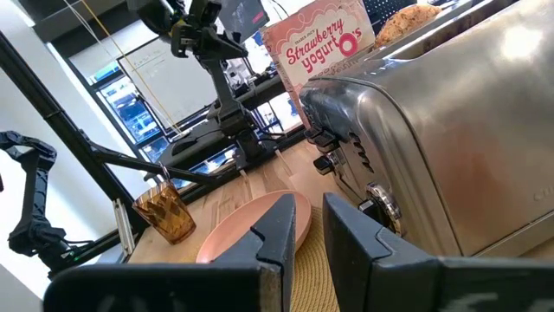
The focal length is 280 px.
approach-axis distance from the fingertips to the pink plate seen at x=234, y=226	0.31 meters
the pink plate left-right offset from the fingertips	0.09 meters to the left
wrist-cam vertical offset from the gripper axis to the pink plate	0.22 meters down
